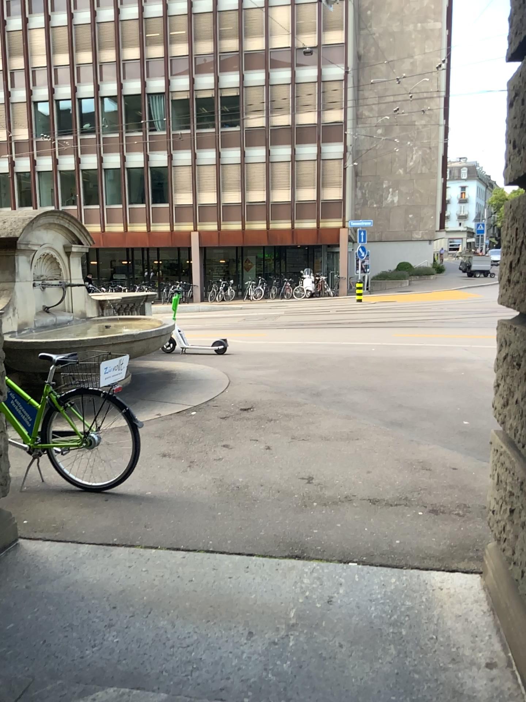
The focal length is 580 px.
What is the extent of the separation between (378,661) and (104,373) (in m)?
2.35

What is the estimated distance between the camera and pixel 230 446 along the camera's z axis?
4738mm

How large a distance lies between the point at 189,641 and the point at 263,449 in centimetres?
243

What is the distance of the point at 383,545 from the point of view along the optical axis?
3.05m

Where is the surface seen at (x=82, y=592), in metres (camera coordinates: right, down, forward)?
(-0.82, 1.13, 2.64)

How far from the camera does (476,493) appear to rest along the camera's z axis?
3684mm

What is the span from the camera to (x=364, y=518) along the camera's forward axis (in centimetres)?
338

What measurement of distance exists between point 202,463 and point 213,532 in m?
1.14

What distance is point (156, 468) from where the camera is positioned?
13.9 ft

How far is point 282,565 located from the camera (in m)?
2.88

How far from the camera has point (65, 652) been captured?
7.23ft

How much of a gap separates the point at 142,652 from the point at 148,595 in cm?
42

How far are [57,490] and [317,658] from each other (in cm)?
225

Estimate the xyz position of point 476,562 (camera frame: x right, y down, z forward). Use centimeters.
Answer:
(106, 108, 287)

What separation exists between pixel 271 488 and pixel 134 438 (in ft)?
3.22

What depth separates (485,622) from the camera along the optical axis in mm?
2377

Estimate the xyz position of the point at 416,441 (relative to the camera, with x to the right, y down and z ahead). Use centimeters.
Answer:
(128, 81, 480)

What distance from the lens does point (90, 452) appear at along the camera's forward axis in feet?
14.9
